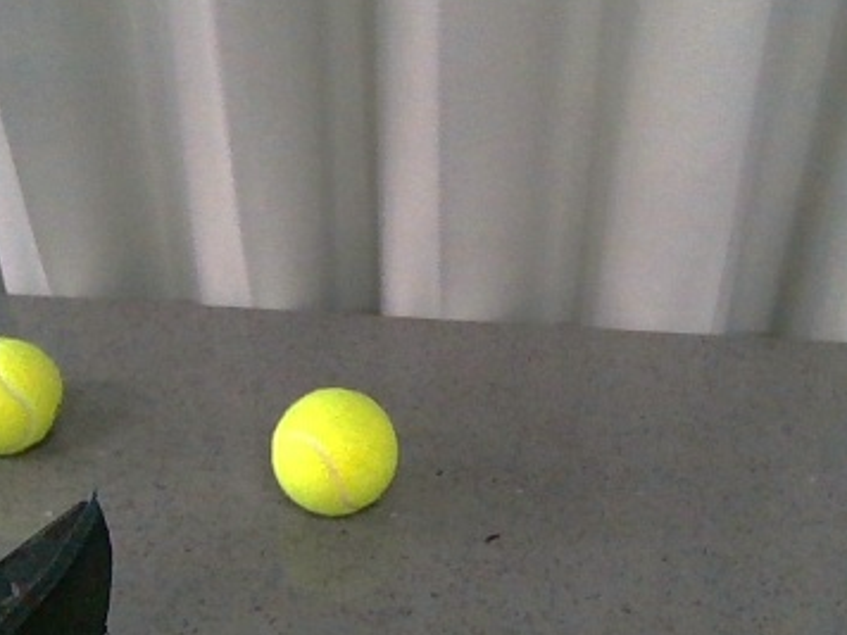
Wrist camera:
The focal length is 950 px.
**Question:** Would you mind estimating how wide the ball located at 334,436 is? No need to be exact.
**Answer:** 7 cm.

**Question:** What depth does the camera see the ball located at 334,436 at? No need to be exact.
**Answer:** 50 cm.

